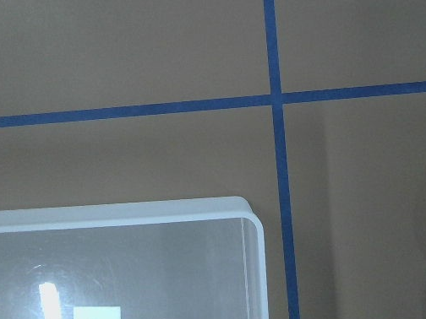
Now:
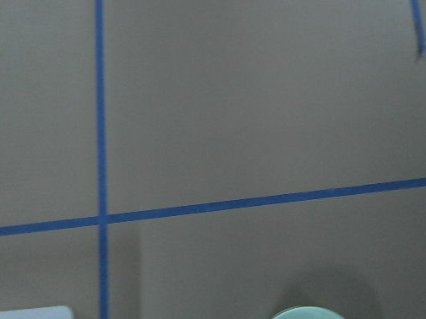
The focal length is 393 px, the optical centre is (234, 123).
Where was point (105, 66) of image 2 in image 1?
out of view
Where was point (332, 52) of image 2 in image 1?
out of view
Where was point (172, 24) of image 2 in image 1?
out of view
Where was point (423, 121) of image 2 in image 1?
out of view
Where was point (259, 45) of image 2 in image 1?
out of view
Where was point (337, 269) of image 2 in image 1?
out of view
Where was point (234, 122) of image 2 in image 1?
out of view
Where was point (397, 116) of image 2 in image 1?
out of view
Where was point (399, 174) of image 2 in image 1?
out of view
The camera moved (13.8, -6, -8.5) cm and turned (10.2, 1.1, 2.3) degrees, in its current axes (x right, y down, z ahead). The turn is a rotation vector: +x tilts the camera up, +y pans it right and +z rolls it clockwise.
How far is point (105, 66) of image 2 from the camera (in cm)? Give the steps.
Same point in image 1: out of view, so can't triangulate
Depth ≈ 47.5 cm
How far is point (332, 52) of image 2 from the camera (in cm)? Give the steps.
Same point in image 1: out of view, so can't triangulate
Depth ≈ 47.7 cm
